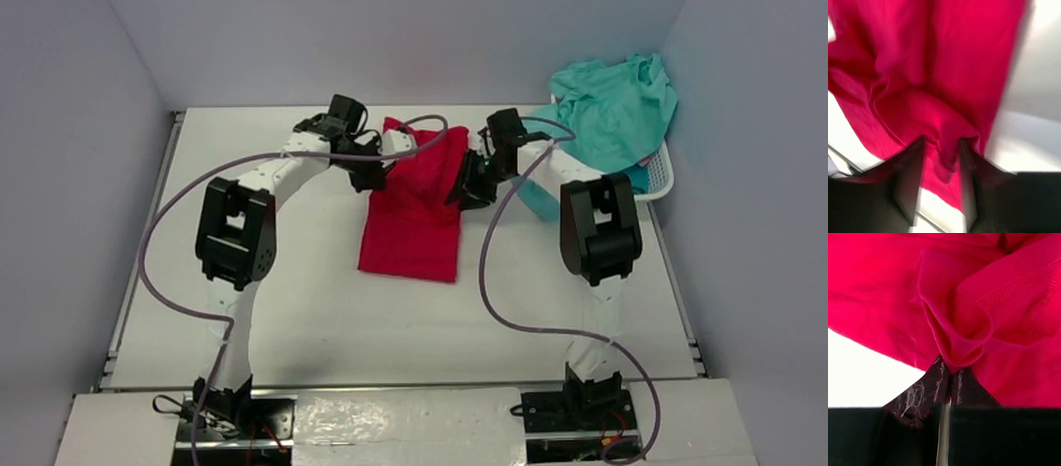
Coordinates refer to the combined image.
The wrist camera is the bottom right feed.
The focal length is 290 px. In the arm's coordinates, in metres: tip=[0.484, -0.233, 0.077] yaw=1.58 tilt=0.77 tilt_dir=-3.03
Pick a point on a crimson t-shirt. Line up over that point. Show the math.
Crimson t-shirt: pixel (1059, 300)
Where the gripper would land: (961, 351)
Error right in the picture ~ 0.057 m
Error up in the picture ~ 0.033 m
Picture right, in the arm's axes = (cos(yaw), sin(yaw)) = (cos(1.58), sin(1.58)) = (-0.009, 1.000)
Picture up, in the arm's axes = (-sin(yaw), cos(yaw)) = (-1.000, -0.009)
Move = error right * picture right + error up * picture up = 0.057 * (-0.009, 1.000) + 0.033 * (-1.000, -0.009) = (-0.034, 0.057) m
Target = tip + move = (0.484, -0.233) + (-0.034, 0.057) = (0.450, -0.176) m
Distance to move = sqrt((-0.034)**2 + 0.057**2) = 0.066 m
Lined up to begin with (within 0.02 m)? 0.066 >= 0.02, so no
